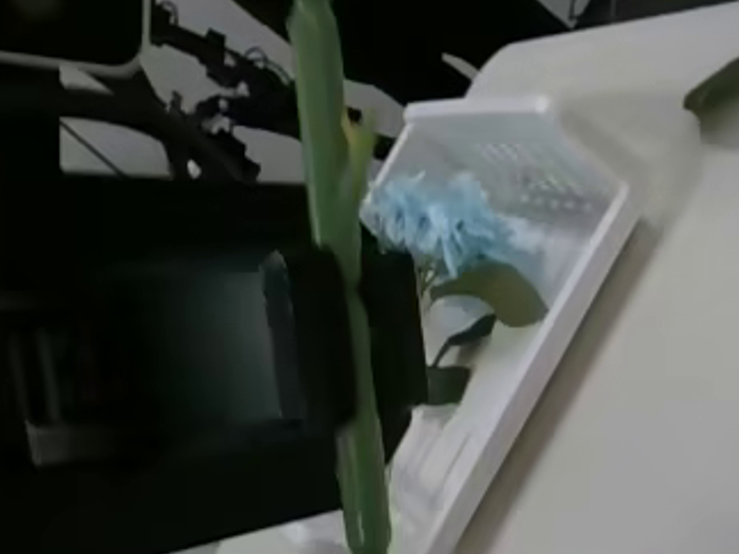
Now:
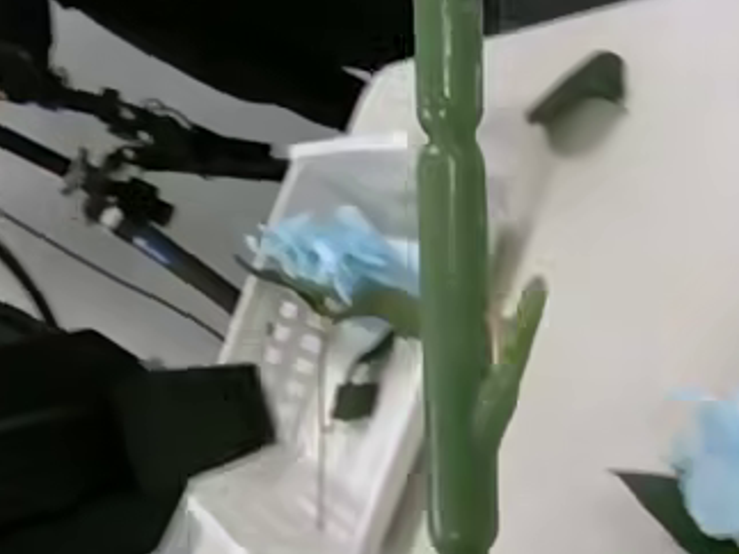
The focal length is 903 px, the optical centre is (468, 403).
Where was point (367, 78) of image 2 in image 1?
[473, 71]
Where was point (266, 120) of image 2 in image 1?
[355, 102]
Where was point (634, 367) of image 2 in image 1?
out of view
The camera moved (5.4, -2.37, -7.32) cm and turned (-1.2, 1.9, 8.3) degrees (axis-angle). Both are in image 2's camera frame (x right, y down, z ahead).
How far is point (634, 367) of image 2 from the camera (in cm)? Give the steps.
Same point in image 1: out of view, so can't triangulate
Depth by eye ≈ 59.0 cm
